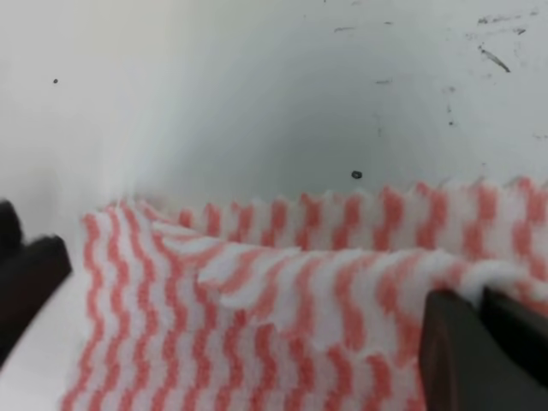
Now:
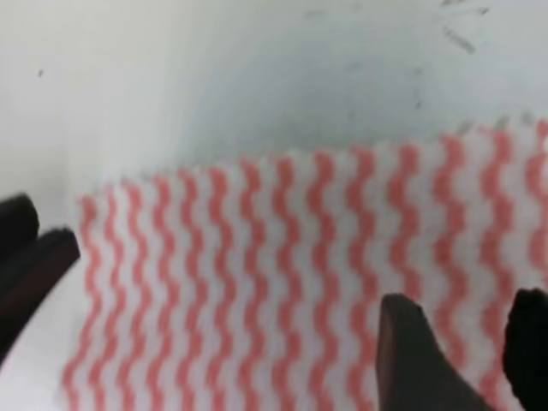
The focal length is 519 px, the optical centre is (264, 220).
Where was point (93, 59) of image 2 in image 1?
[103, 72]
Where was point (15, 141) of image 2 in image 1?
[18, 155]
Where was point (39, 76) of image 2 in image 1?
[46, 89]
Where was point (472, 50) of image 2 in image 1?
[508, 71]
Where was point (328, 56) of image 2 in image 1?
[352, 74]
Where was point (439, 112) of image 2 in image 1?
[472, 135]
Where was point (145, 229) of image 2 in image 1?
[153, 250]
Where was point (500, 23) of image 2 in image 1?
[538, 44]
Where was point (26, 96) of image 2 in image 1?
[31, 109]
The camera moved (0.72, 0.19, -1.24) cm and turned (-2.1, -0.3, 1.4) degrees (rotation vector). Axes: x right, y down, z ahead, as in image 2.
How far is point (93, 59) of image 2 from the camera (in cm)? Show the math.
Match in image 1: (103, 72)
Lens distortion: small
Without the rotation = (103, 72) rotated by (2.1, 0.3, -1.4) degrees = (100, 55)
Disparity in x = 100 − 93 = 7 px, too small to triangulate
Estimated depth ≈ 26.1 cm
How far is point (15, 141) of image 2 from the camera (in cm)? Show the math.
Match in image 1: (18, 155)
Lens distortion: small
Without the rotation = (18, 155) rotated by (2.1, 0.3, -1.4) degrees = (18, 142)
Disparity in x = 18 − 15 = 3 px, too small to triangulate
Estimated depth ≈ 28.2 cm
